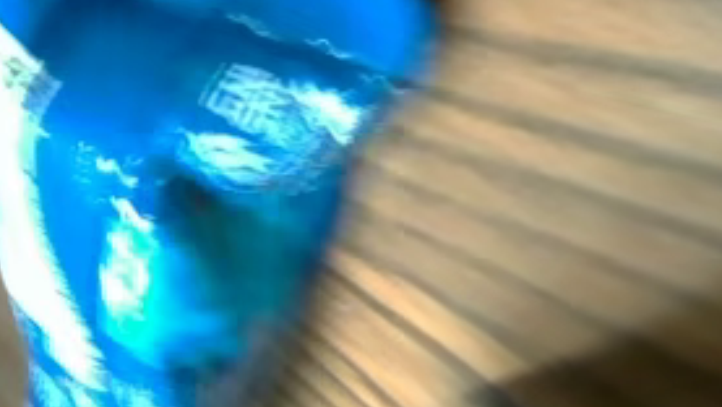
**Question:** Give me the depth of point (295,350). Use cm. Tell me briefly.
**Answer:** 12.9 centimetres.

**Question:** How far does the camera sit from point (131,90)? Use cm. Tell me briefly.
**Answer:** Depth: 9.3 centimetres.

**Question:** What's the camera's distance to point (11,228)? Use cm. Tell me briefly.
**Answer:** Looks like 10.7 centimetres.

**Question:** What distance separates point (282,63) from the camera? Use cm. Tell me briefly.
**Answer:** About 8.7 centimetres.

